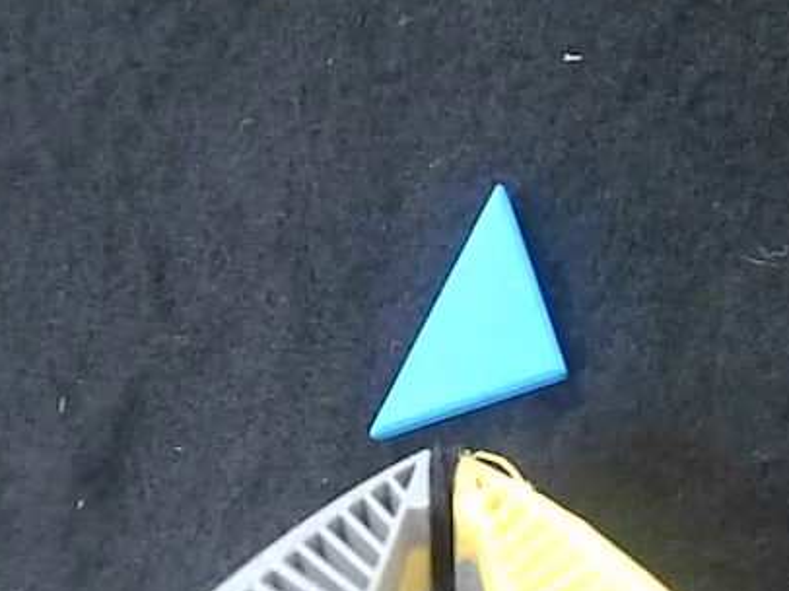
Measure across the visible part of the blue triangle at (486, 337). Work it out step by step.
Real size ≈ 2.4 cm
Edges: (432, 309), (564, 377)
Size in the image = √((564 − 432)² + (377 − 309)²) = 148 px
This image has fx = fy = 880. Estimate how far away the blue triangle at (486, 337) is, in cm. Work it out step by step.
Depth = focal length × real size ÷ size in the image = 880 × 2.4 ÷ 148 = 14.3 cm
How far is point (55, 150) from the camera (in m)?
0.171
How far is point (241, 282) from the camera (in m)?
0.159
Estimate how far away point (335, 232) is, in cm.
15.7
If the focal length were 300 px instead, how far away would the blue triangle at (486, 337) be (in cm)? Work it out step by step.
Depth = focal length × real size ÷ size in the image = 300 × 2.4 ÷ 148 = 4.9 cm
